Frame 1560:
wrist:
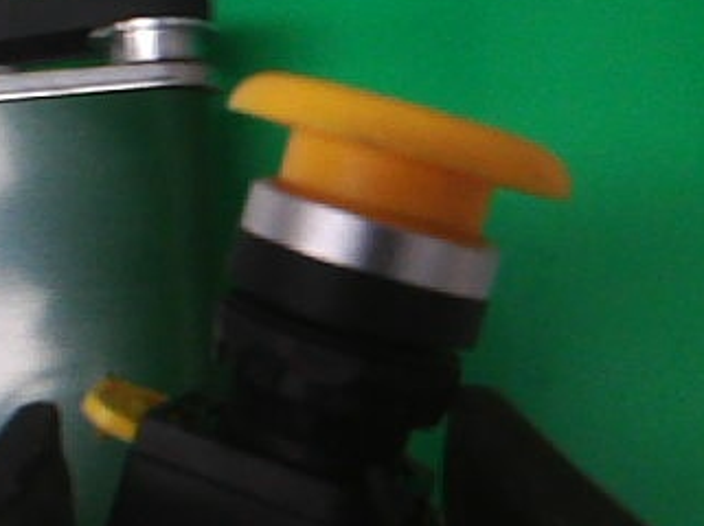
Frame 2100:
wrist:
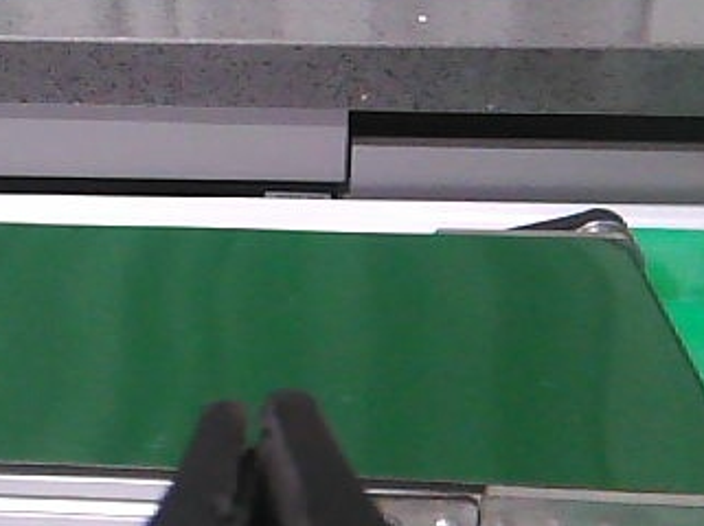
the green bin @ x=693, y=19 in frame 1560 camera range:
31.4cm
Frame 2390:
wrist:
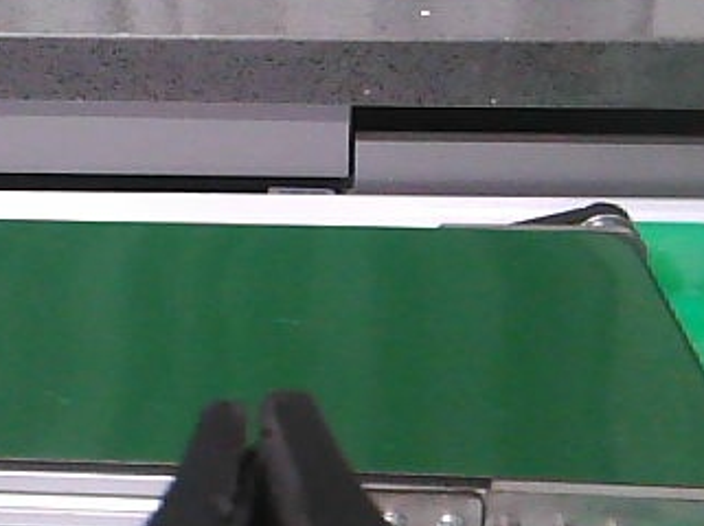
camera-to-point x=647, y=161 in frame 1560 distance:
30.9cm
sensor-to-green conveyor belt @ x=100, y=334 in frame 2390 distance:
36.1cm
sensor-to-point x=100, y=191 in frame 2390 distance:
63.3cm
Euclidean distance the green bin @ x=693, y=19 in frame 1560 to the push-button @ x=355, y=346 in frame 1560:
24.5cm
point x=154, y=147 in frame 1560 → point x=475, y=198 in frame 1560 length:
12.2cm
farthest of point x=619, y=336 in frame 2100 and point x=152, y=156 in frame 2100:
point x=152, y=156 in frame 2100
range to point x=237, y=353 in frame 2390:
35.4cm
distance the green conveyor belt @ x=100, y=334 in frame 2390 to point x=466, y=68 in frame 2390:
29.6cm
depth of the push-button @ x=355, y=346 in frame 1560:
10.3cm
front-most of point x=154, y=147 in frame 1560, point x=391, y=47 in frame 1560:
point x=154, y=147 in frame 1560
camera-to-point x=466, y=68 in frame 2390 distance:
58.4cm
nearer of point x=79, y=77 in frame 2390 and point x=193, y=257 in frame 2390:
point x=193, y=257 in frame 2390
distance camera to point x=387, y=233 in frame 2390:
43.1cm
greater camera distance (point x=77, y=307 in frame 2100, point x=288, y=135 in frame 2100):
point x=288, y=135 in frame 2100
